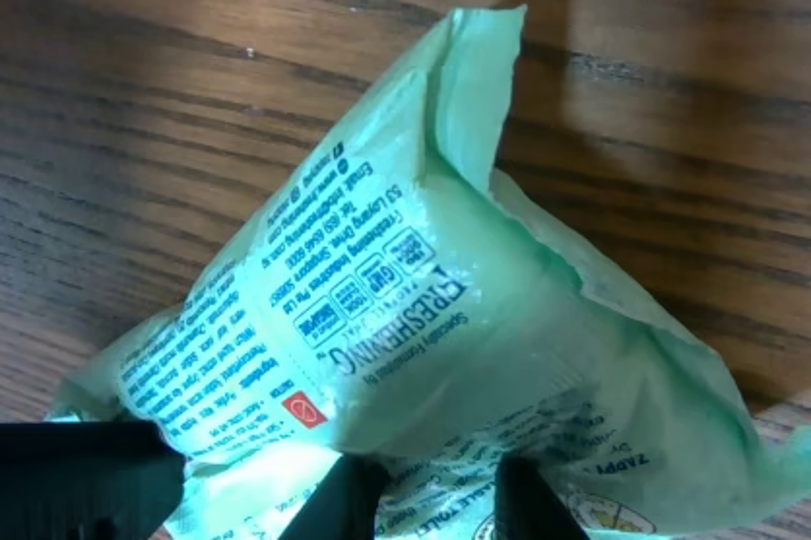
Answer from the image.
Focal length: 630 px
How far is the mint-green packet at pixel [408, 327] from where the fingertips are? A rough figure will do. The fingertips are 4 centimetres from the mint-green packet at pixel [408, 327].
